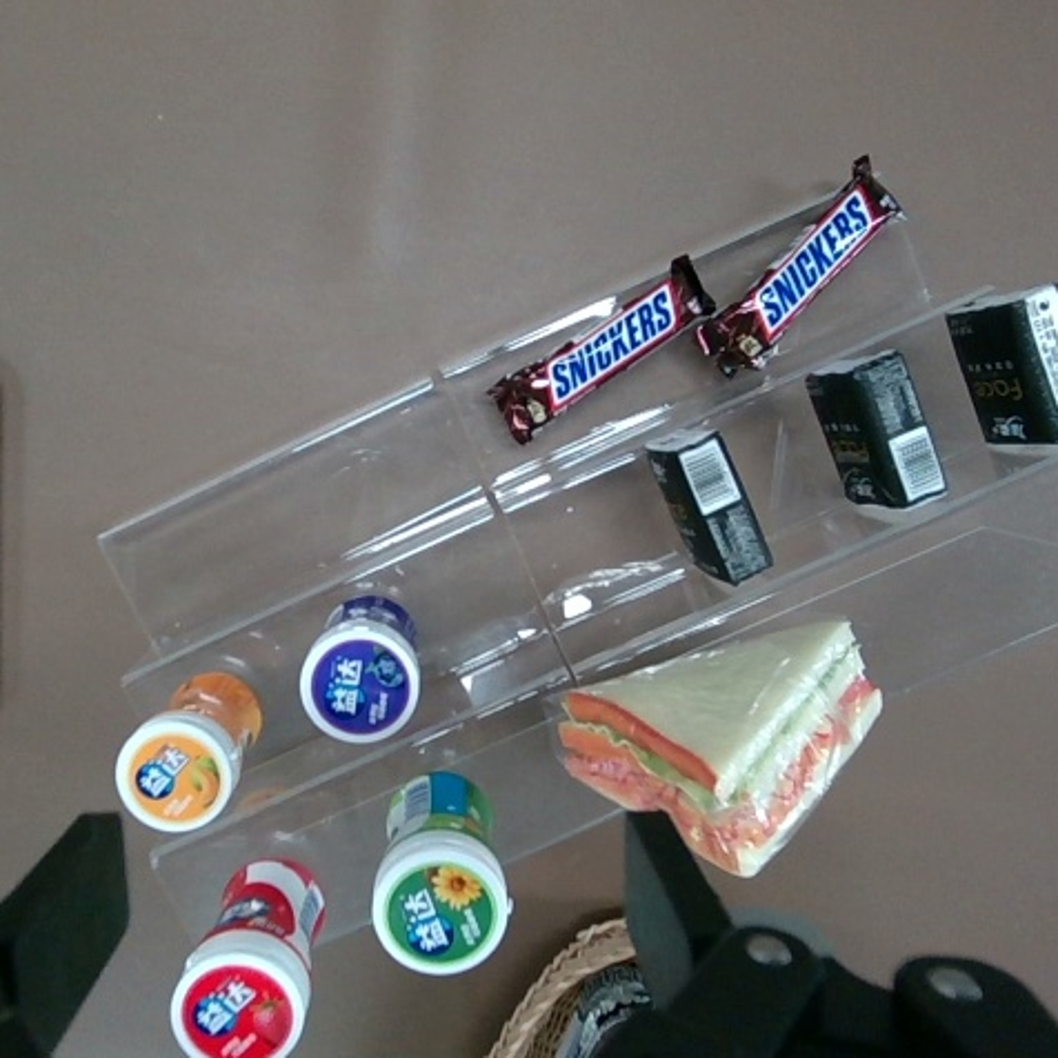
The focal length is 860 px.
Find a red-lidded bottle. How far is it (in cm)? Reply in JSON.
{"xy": [243, 983], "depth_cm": 34.6}
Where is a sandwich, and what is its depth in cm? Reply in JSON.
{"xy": [725, 736], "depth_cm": 32.7}
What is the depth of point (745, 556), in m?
0.42
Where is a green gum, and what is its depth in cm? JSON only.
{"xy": [436, 907], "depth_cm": 34.4}
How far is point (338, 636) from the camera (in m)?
0.39
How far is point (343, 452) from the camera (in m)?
0.55
